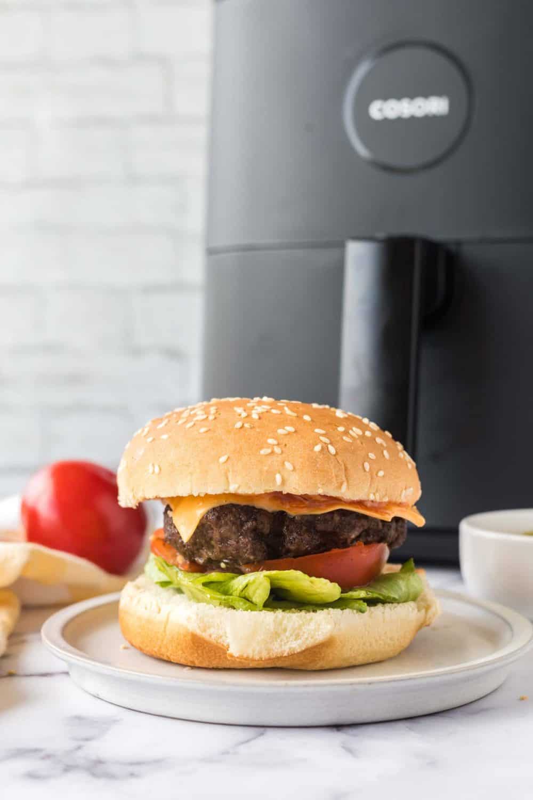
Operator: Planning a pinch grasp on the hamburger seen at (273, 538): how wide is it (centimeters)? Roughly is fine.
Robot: 11 centimeters
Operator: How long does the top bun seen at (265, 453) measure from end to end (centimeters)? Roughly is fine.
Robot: 10 centimeters
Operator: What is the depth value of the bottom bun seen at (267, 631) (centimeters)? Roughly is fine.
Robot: 49 centimeters
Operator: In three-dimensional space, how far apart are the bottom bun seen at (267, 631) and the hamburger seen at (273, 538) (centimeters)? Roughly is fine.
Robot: 4 centimeters
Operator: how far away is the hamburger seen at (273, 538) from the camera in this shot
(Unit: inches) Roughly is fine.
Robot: 21 inches
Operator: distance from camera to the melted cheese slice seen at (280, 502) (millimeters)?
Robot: 523 millimeters
